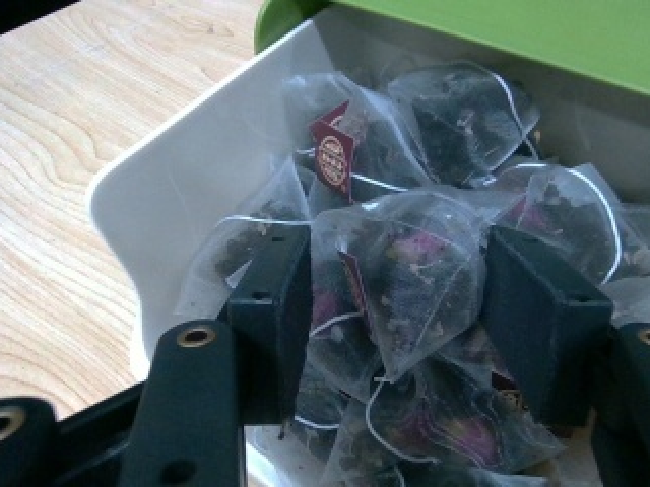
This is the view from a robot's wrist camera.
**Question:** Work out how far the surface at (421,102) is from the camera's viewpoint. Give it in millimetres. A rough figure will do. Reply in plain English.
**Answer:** Its depth is about 132 mm.

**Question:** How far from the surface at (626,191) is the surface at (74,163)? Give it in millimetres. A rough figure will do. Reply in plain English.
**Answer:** They're about 300 mm apart.

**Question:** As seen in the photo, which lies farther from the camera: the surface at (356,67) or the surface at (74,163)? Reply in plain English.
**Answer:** It's the surface at (74,163).

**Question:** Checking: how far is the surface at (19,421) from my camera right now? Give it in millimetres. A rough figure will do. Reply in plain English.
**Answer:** Depth: 57 mm.

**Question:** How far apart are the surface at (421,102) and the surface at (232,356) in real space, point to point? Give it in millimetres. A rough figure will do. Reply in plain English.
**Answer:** Just about 99 mm.

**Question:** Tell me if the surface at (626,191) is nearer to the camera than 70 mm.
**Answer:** No

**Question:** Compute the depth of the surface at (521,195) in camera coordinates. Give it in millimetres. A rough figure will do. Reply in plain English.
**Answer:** Somewhere near 109 mm.

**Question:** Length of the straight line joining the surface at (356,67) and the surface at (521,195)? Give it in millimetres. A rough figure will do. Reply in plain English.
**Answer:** 90 mm

